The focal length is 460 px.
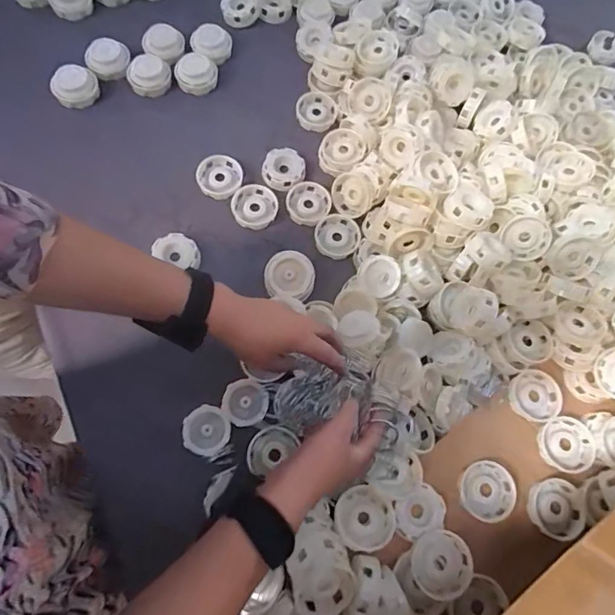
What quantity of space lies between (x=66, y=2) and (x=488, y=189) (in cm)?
66.9

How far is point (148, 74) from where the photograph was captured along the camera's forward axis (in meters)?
0.64

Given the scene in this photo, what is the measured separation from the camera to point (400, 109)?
596 mm

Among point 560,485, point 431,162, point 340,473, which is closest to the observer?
point 340,473

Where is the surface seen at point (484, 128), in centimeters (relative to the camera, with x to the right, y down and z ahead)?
(25.1, -25.5, 63.0)

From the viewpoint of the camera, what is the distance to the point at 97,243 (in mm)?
360

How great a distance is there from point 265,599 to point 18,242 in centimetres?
39.3

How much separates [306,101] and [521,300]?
41.8cm

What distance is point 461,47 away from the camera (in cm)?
67.8

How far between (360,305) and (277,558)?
29.1 centimetres

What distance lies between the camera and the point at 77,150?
2.220ft

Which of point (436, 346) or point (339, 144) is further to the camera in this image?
point (339, 144)

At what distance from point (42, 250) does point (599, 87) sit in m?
0.79

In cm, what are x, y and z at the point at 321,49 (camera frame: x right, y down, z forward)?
(2.0, -37.9, 65.2)

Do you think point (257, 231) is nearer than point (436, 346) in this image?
No

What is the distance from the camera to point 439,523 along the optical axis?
18.98 inches

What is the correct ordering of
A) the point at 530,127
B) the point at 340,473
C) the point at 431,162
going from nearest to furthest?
the point at 340,473, the point at 431,162, the point at 530,127

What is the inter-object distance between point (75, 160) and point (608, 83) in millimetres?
827

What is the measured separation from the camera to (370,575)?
1.463 feet

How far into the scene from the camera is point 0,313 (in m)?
0.83

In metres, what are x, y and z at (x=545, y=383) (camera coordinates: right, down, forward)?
(0.292, 0.092, 0.554)

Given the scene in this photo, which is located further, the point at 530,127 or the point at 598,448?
the point at 530,127

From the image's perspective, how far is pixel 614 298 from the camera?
21.95 inches
